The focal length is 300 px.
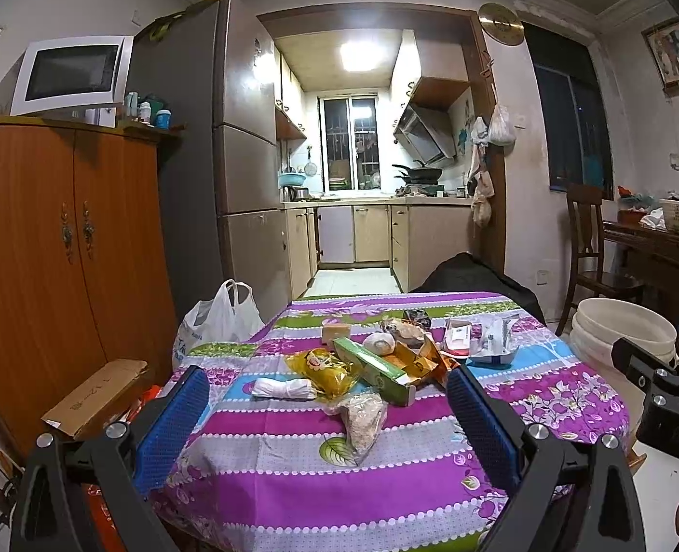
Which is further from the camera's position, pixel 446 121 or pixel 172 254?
pixel 446 121

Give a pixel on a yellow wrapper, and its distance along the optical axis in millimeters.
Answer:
(329, 370), 384 millimeters

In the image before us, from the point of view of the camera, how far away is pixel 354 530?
18.5 centimetres

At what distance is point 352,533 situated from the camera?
7.17 inches

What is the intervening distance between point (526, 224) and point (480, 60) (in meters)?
1.10

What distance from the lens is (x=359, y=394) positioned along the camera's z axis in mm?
368

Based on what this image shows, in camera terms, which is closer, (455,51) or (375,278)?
(455,51)

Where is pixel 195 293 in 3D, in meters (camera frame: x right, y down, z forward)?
(-0.573, 0.069, 1.079)

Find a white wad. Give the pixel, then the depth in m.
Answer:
[283,387], 0.376 m

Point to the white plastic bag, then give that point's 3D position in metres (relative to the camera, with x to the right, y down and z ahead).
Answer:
(223, 314), at (-0.347, 0.115, 0.836)

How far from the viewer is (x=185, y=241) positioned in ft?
3.42

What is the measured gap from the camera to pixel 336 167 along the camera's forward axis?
387.0 centimetres

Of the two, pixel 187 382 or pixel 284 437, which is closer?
pixel 187 382

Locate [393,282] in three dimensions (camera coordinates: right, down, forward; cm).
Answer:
(54.8, 6.0, 296.3)

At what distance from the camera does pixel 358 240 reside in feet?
11.62

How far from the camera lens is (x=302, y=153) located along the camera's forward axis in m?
3.73

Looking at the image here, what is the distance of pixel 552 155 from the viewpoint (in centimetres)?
144.2

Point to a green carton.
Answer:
[373,370]

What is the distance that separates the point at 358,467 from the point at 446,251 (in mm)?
1846

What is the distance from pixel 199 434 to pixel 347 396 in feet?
0.66

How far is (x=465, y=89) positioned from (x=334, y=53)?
56.86 inches
